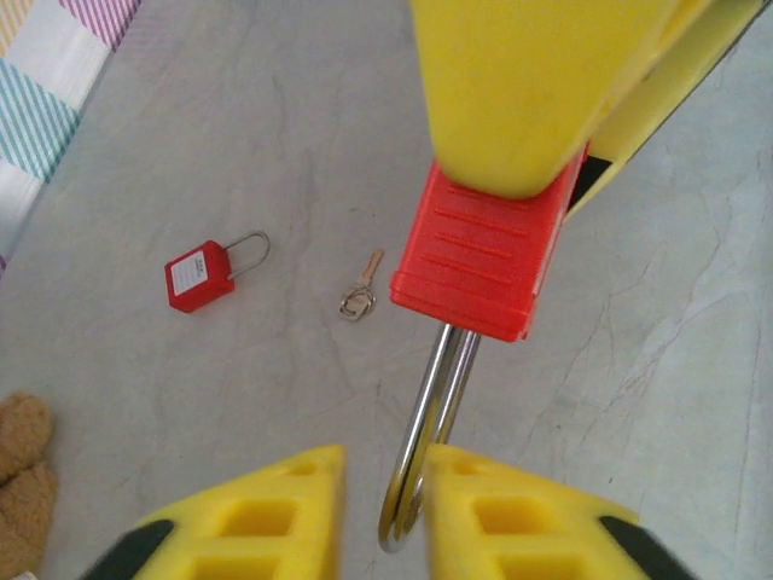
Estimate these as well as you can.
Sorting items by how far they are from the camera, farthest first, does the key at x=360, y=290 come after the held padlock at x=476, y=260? no
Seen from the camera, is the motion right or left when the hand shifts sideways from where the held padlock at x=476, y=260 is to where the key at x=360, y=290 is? left
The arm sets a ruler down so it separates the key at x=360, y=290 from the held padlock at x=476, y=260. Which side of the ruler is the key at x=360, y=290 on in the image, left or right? left
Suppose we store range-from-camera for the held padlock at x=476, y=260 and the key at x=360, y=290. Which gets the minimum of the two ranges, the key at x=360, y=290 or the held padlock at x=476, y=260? the held padlock
